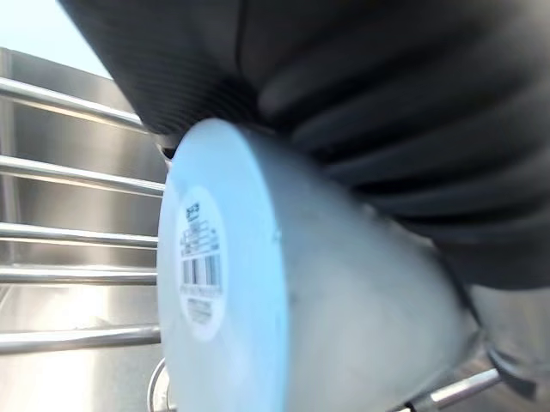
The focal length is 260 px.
The scene depth at point (186,317) is 7.2 cm.
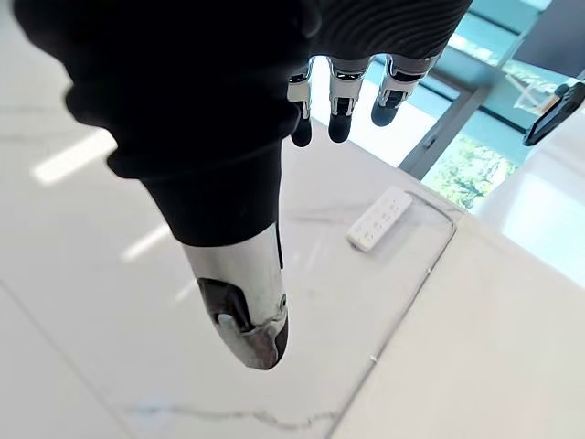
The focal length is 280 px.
The scene depth at point (78,246) is 52.1 cm.
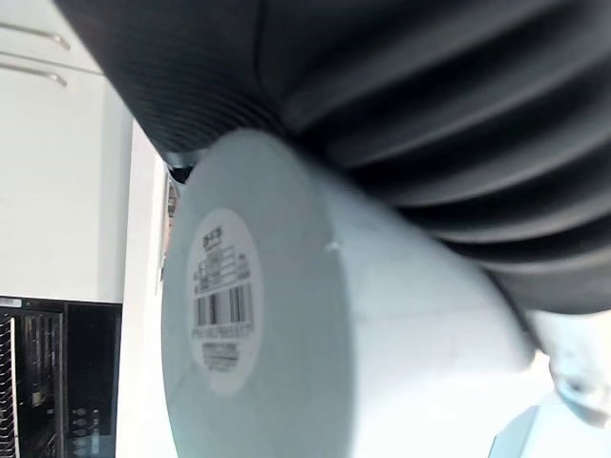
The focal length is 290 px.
The scene depth at point (383,443) is 4.8 cm.
